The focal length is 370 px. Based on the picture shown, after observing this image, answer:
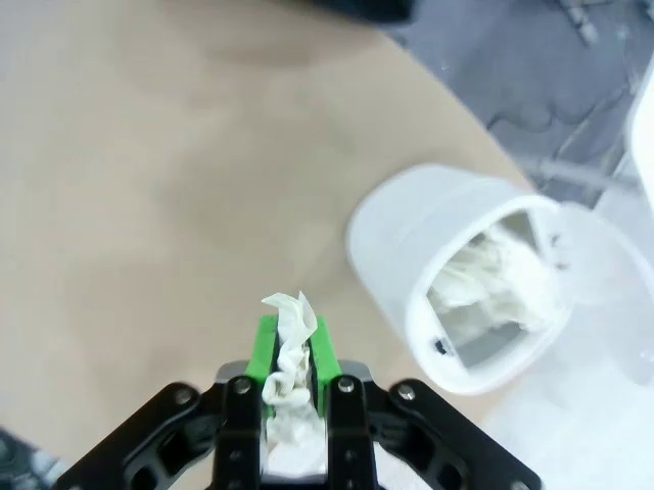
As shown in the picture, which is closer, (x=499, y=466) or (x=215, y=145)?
(x=499, y=466)

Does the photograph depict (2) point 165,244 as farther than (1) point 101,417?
No

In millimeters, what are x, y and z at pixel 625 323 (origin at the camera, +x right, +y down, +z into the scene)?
(160, 37, 151)

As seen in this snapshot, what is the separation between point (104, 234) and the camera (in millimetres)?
269

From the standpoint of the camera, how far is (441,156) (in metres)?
0.315

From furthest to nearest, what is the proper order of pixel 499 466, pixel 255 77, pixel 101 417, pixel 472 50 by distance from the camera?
pixel 472 50 > pixel 101 417 > pixel 255 77 > pixel 499 466

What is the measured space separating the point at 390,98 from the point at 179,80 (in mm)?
169

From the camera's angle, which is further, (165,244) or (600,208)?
(600,208)

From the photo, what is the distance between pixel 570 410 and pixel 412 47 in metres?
1.445

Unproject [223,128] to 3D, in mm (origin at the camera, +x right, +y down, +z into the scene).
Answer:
(-79, -97, 265)

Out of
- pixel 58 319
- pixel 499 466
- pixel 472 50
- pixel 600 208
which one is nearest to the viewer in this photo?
pixel 499 466

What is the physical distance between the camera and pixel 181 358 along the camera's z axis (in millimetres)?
326

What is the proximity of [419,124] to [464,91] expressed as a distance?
112.7cm

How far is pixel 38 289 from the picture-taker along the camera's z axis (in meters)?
0.267

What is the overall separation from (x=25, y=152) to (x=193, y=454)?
0.941 ft

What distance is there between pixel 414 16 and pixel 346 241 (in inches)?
7.67

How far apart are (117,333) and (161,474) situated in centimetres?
26.6

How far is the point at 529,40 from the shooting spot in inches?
46.90

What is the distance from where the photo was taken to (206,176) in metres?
0.275

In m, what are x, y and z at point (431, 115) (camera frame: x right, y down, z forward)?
(0.090, -0.121, 0.299)

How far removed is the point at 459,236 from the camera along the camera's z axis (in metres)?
0.191

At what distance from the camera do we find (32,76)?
0.205 m

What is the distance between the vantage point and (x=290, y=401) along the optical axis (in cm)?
12.4
